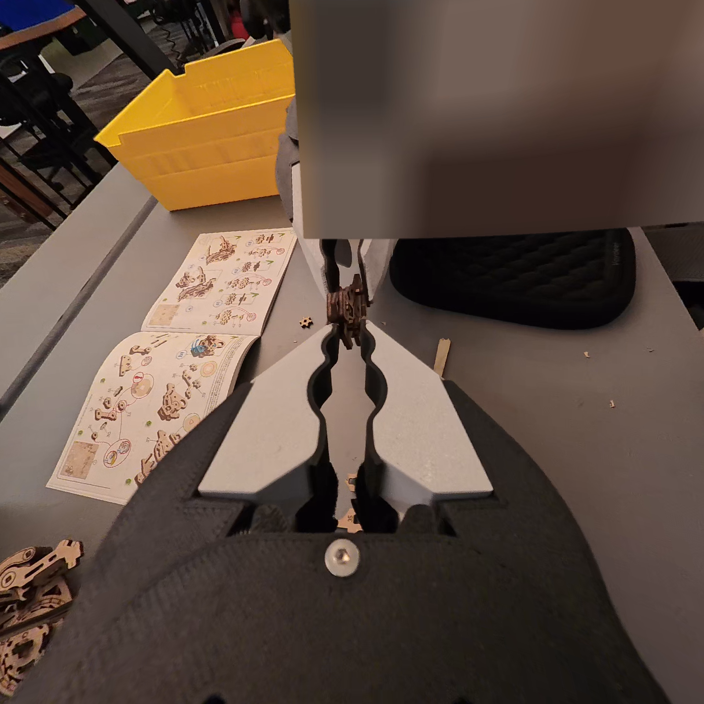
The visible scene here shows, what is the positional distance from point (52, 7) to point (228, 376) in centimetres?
234.7

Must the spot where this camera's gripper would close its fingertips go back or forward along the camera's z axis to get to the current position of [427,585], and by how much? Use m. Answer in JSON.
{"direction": "back", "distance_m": 0.106}

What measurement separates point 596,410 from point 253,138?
406 millimetres

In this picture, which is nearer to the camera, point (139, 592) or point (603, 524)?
point (139, 592)

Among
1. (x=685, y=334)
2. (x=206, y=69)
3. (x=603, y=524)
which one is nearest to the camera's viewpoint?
(x=603, y=524)

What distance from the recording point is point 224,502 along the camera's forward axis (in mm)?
63

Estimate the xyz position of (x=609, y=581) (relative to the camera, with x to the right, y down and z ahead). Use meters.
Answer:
(0.129, 0.115, 0.148)

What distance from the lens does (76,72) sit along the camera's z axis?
4040mm

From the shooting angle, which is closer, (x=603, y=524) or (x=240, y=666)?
(x=240, y=666)

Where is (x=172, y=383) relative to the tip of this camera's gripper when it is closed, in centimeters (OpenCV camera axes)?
(-15.0, 4.1, 9.5)

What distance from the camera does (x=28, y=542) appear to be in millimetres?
216

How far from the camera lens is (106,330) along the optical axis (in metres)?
0.323

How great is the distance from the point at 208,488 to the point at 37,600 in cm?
22.9

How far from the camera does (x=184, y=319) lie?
0.302m

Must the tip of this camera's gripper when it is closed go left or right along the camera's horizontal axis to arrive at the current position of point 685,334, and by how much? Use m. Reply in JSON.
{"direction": "right", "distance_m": 0.228}

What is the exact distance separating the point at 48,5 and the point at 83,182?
1.081m

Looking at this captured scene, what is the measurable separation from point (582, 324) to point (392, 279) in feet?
0.492

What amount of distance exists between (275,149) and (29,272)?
39.8 cm

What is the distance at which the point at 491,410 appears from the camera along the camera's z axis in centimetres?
20.1

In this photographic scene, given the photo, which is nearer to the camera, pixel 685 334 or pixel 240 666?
pixel 240 666

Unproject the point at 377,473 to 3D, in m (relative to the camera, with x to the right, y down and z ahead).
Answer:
(0.006, 0.029, 0.071)

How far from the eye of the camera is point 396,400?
88 mm

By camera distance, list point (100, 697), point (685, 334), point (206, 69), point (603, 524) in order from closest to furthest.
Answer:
point (100, 697) < point (603, 524) < point (685, 334) < point (206, 69)

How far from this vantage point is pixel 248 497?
6.4 centimetres

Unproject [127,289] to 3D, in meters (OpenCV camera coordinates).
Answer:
(-0.269, -0.075, 0.353)

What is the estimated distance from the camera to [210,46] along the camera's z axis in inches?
132.26

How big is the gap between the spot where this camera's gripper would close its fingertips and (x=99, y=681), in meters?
0.132
